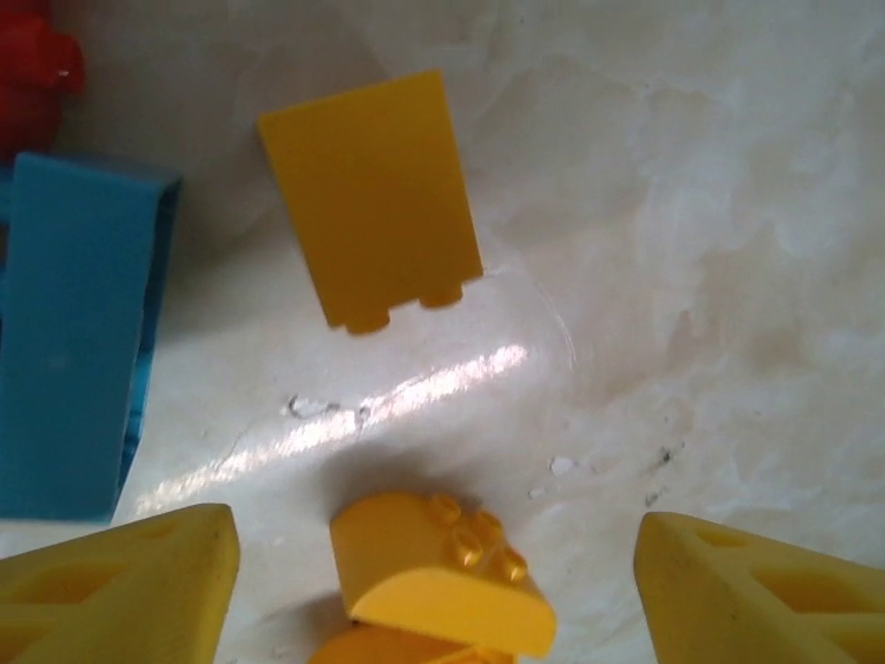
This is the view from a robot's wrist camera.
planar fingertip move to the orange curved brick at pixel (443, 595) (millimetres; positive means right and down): [+1, +42]
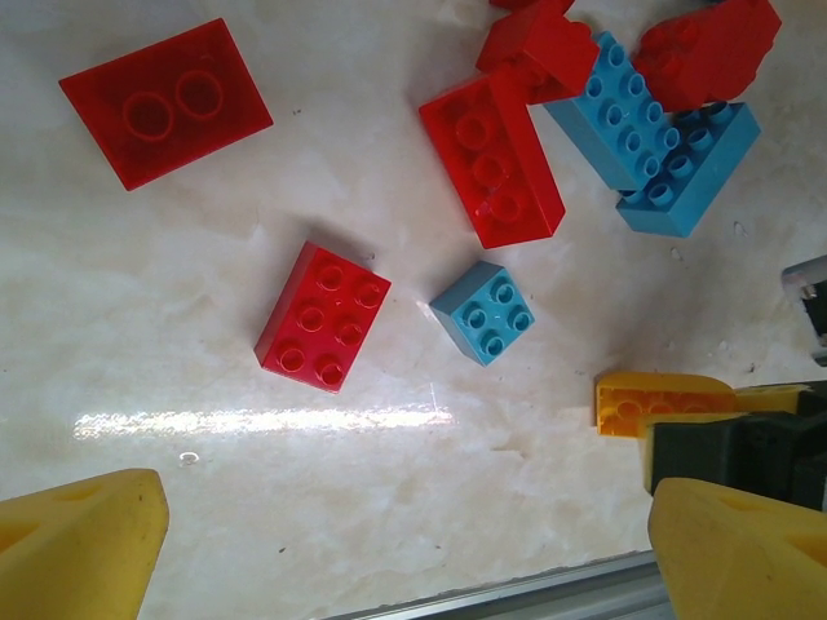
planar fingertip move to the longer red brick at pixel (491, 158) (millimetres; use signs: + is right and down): [+31, -41]
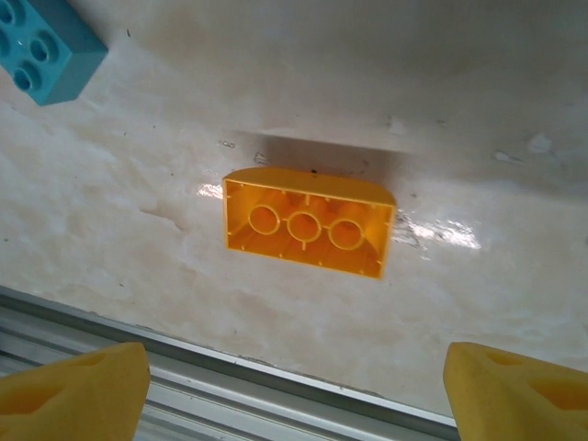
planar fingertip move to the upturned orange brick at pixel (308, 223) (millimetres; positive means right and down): [+5, -12]
